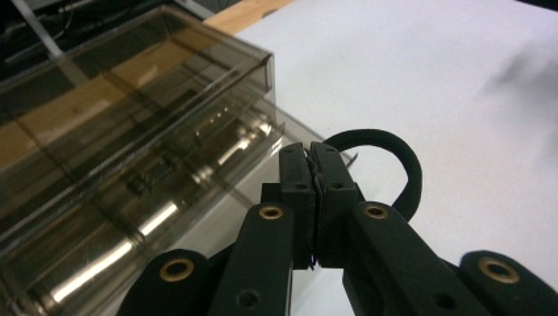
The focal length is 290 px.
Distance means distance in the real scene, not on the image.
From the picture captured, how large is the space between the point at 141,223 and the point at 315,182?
153 mm

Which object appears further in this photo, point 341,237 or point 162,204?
point 162,204

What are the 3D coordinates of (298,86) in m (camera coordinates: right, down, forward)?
(0.023, -0.087, 0.344)

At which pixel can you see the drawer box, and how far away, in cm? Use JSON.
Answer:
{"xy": [130, 152], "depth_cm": 16.1}

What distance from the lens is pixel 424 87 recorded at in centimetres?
34.0

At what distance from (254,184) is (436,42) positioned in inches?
12.85

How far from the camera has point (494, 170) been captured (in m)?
0.27

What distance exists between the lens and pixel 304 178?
0.286ft

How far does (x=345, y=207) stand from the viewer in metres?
0.08

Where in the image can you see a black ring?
(388, 163)

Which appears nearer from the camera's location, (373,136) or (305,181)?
(305,181)

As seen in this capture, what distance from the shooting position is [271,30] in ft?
1.36

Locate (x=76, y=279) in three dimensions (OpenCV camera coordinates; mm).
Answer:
(-125, 75, 175)

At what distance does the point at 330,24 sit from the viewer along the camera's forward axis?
0.42m

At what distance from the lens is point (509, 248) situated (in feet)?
0.75

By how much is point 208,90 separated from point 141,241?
11.8 centimetres

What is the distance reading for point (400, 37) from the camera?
400mm

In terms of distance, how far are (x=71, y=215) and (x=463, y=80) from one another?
40.6 centimetres

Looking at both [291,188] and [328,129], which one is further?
[328,129]
